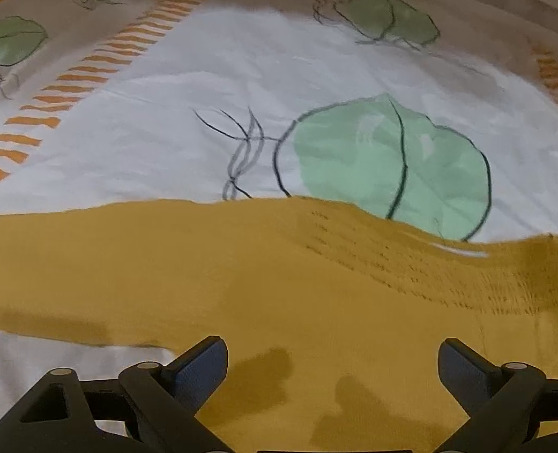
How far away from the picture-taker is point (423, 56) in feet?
2.056

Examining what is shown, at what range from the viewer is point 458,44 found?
702mm

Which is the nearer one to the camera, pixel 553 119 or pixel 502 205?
pixel 502 205

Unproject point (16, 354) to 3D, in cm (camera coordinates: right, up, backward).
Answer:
(-17.6, -7.9, -21.0)

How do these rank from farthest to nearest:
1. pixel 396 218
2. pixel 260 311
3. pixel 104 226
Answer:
pixel 396 218, pixel 104 226, pixel 260 311

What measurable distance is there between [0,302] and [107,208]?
11.9cm

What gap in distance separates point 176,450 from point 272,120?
0.410 m

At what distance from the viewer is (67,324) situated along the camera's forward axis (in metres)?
0.232

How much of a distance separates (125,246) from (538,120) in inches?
23.97

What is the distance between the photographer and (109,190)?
331mm

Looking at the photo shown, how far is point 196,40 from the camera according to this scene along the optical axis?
577 mm

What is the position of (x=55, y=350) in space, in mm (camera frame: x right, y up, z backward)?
(-146, -75, -218)

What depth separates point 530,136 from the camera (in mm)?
478

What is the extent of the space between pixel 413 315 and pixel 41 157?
0.377m

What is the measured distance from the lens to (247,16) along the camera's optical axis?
65.6 cm

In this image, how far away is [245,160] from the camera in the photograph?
1.272ft

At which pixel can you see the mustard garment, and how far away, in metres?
(284,281), 0.273 metres

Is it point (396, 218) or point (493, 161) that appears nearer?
point (396, 218)
